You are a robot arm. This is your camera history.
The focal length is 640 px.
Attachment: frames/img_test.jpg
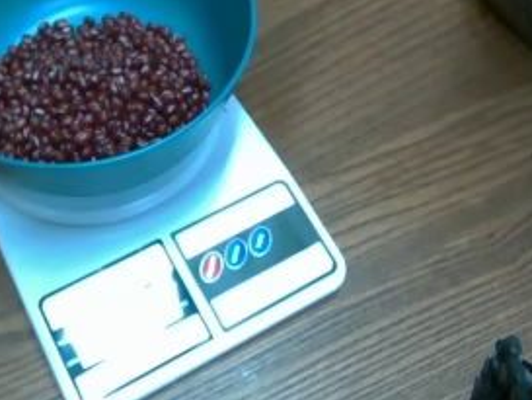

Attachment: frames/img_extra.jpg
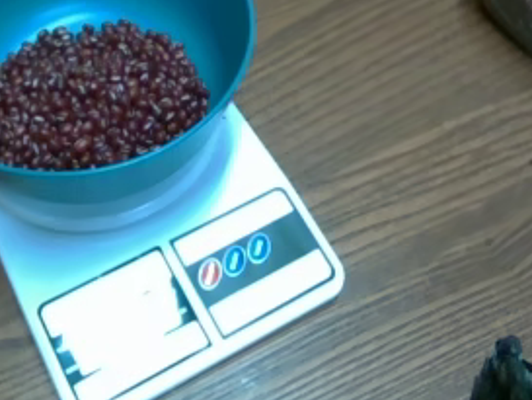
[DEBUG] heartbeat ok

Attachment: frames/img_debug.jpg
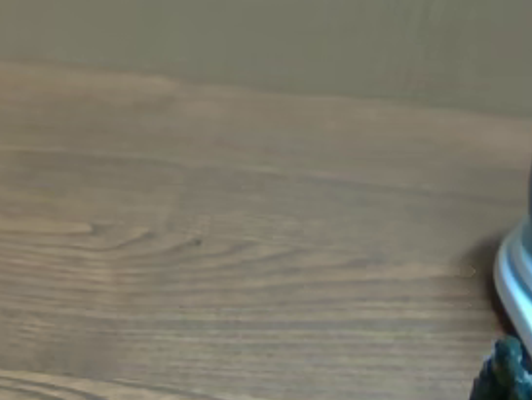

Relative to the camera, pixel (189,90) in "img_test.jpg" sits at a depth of 327 mm.
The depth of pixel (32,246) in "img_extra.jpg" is 311 mm.
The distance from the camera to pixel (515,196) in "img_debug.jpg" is 504 mm.
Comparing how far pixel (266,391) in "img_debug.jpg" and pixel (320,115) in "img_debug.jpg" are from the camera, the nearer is pixel (266,391) in "img_debug.jpg".
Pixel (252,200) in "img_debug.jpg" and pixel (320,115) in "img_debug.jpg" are 161 mm apart.
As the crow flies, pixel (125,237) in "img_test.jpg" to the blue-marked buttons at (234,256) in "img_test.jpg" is 56 mm.
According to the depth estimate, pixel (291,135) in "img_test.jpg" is 383 mm from the camera.
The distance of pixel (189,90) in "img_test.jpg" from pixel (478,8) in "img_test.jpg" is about 230 mm.
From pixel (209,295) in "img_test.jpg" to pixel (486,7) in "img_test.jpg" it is 284 mm.
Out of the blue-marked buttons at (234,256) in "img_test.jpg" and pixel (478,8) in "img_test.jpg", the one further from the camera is pixel (478,8) in "img_test.jpg".
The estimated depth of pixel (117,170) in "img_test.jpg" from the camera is 259 mm.
